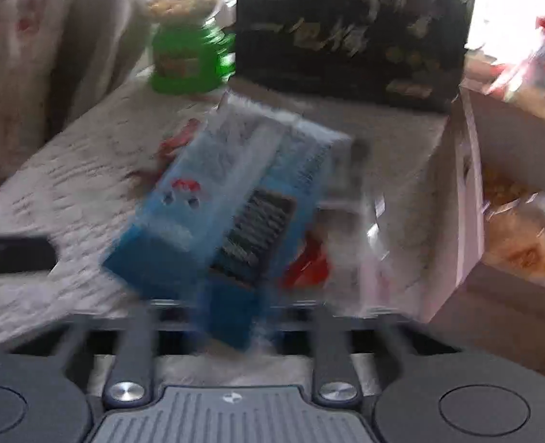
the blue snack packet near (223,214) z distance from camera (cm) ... 15
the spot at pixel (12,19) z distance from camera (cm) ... 28
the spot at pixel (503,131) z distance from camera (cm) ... 25
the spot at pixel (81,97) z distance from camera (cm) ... 33
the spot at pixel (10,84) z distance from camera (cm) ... 29
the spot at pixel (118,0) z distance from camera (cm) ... 31
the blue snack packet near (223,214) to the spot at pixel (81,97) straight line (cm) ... 29
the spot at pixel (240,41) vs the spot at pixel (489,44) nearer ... spot at pixel (240,41)
